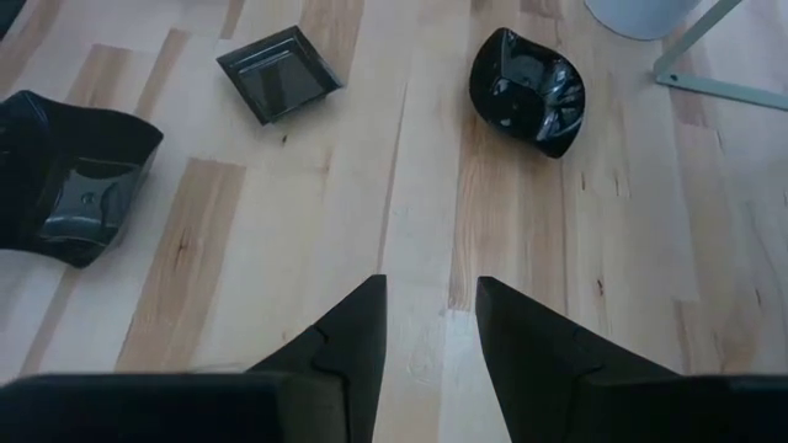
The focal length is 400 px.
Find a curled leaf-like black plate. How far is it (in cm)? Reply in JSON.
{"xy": [526, 81], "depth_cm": 29.9}
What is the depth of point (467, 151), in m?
0.286
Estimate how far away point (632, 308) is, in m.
0.261
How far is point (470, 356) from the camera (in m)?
0.237
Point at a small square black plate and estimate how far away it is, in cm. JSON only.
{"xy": [280, 74], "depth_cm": 27.8}
